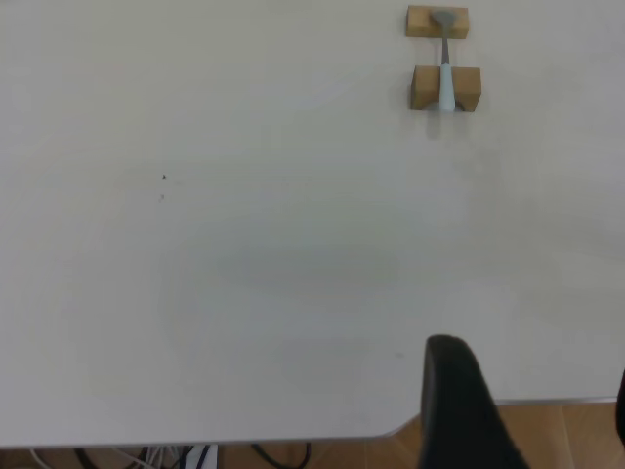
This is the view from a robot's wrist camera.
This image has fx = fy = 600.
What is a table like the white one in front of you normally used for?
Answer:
Holding things and working on
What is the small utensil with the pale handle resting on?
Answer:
It is resting on two brown blocks.
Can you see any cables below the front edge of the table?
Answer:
Yes, there are some cables below the table's edge.
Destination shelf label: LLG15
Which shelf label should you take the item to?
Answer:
The item should go to the shelf labelled LLG15.
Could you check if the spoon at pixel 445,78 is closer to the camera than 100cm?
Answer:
yes
